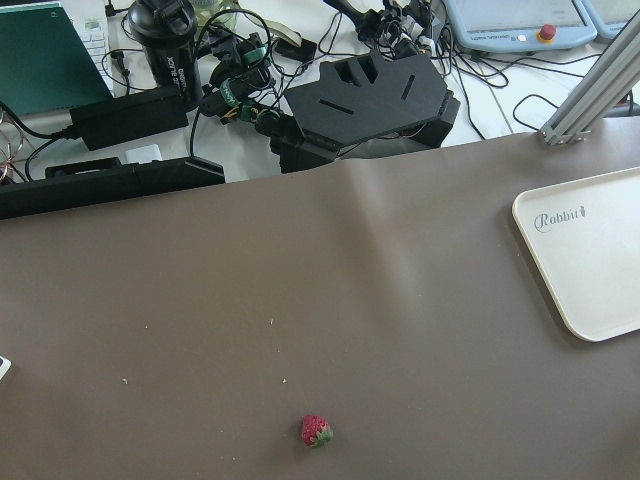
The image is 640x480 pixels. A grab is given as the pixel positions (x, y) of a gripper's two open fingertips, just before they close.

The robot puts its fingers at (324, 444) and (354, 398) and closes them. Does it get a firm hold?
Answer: No

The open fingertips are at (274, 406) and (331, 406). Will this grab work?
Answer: No

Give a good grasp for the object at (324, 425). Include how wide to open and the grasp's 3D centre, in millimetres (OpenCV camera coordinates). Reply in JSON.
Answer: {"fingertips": [[306, 405], [325, 454]], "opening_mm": 55, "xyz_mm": [-5, 206, 514]}

